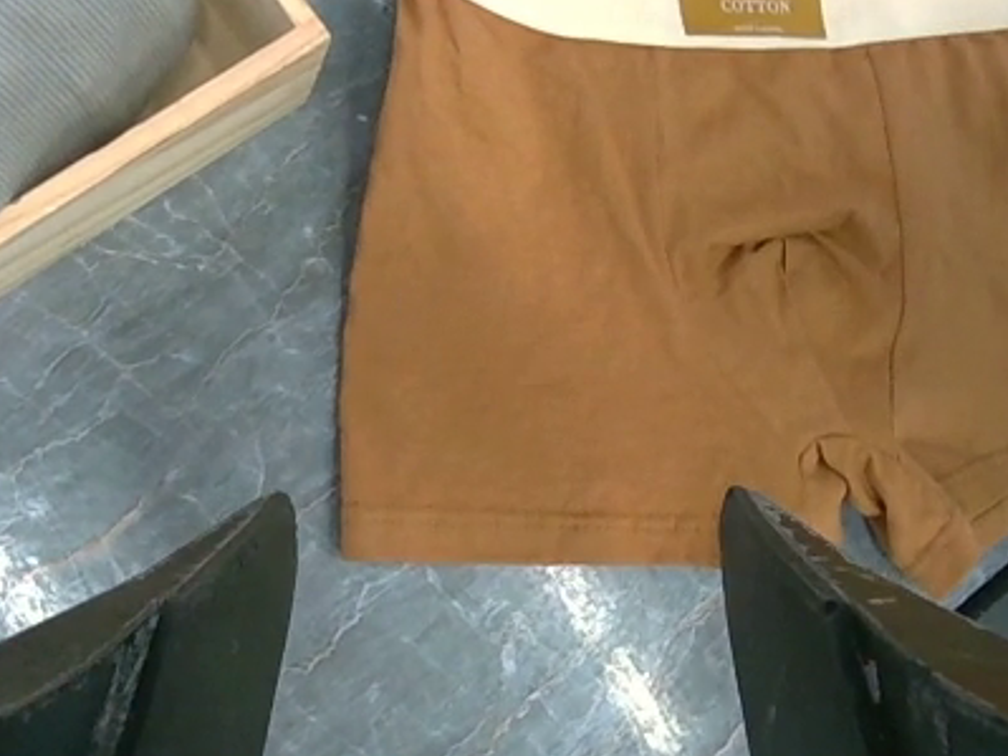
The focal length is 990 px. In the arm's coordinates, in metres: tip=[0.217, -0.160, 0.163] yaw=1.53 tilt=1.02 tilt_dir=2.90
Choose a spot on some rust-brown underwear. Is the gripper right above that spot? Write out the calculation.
Rust-brown underwear: at (781, 218)
Where the gripper would land: (352, 510)
Offset right in the picture ≈ 0.148 m
Offset up in the picture ≈ 0.100 m
Picture right, in the arm's axes = (cos(yaw), sin(yaw)) = (cos(1.53), sin(1.53)) = (0.041, 0.999)
Picture up, in the arm's axes = (-sin(yaw), cos(yaw)) = (-0.999, 0.041)
Move = offset right × picture right + offset up × picture up = 0.148 × (0.041, 0.999) + 0.100 × (-0.999, 0.041) = (-0.094, 0.152) m
Goal = tip + move = (0.217, -0.160) + (-0.094, 0.152) = (0.123, -0.008) m
Distance to move = √((-0.094)² + 0.152²) = 0.179 m
Lined up (within 0.02 m)? 0.179 ≥ 0.02, so no
